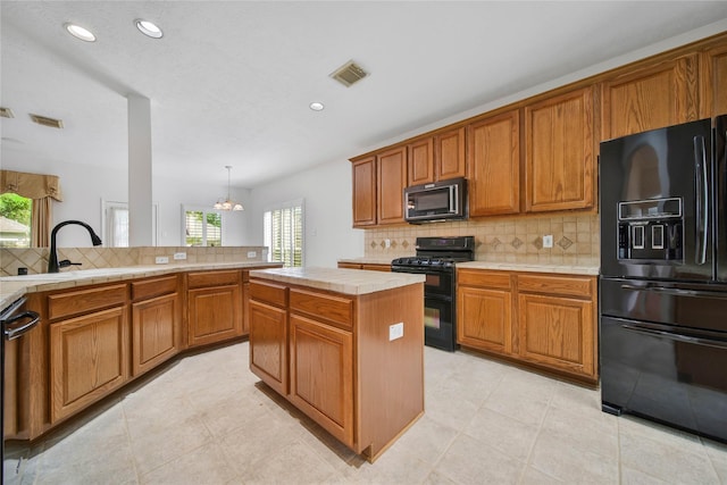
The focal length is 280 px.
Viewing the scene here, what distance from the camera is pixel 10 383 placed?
55.3 inches

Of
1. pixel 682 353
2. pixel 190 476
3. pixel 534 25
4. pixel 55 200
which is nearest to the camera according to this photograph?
pixel 190 476

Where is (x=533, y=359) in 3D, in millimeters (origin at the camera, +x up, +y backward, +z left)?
(-953, -2309, -1384)

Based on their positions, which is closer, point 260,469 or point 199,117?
point 260,469

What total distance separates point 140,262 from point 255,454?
7.34ft

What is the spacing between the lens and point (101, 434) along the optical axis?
63.3 inches

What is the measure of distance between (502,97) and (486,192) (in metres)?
1.02

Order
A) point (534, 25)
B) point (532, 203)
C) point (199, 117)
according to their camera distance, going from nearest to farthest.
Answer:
1. point (534, 25)
2. point (532, 203)
3. point (199, 117)

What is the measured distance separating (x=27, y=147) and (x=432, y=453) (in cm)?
673

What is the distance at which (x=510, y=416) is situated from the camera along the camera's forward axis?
5.76ft

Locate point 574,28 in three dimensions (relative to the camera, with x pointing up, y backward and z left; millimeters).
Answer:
(1493, -1980, -1473)

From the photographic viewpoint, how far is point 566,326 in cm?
215

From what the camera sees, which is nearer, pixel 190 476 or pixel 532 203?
pixel 190 476

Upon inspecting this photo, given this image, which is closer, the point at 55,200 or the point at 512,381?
the point at 512,381

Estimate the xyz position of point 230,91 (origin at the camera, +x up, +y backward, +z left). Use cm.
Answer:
(150, -282, 133)

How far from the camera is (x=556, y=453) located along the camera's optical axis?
1432 mm

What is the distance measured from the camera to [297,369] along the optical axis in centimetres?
169

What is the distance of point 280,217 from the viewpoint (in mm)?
6465

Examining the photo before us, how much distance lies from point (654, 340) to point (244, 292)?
10.8ft

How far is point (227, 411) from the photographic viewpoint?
5.98 feet

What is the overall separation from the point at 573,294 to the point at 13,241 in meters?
7.79

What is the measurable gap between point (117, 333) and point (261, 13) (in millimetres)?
2365

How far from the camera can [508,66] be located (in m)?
2.39
